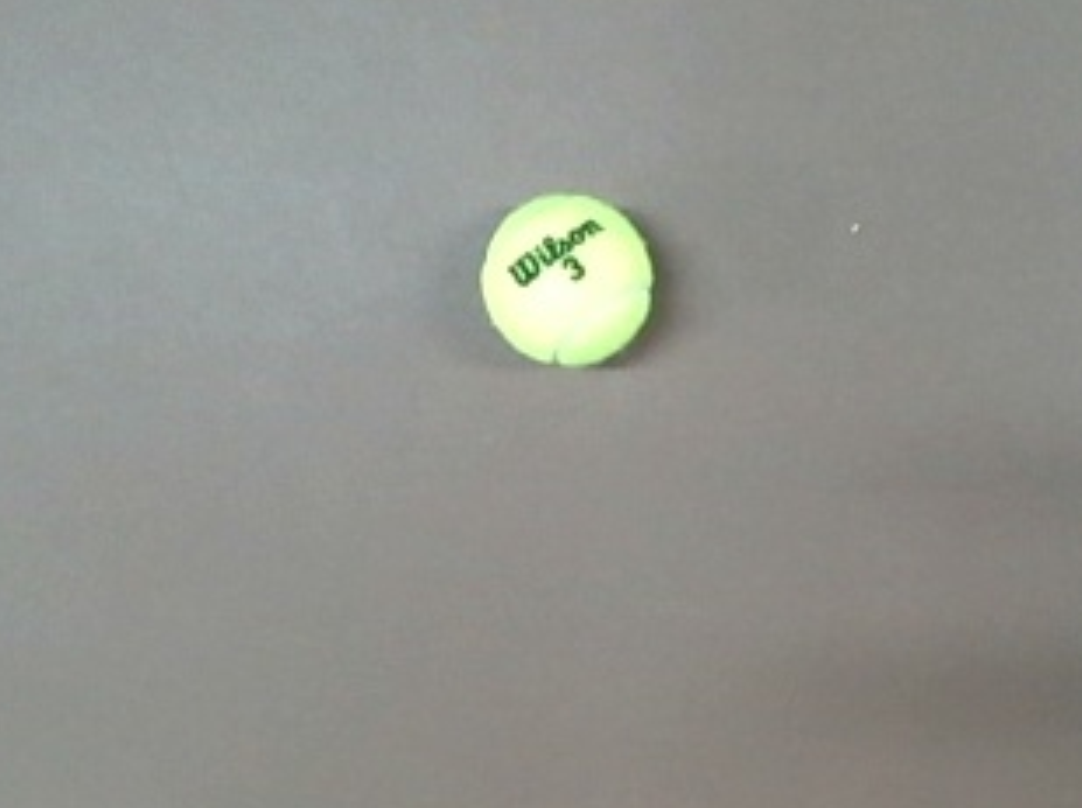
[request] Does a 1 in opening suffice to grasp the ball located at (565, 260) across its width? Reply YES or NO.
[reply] NO.
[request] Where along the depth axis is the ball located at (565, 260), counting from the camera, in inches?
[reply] Around 20.7 in.
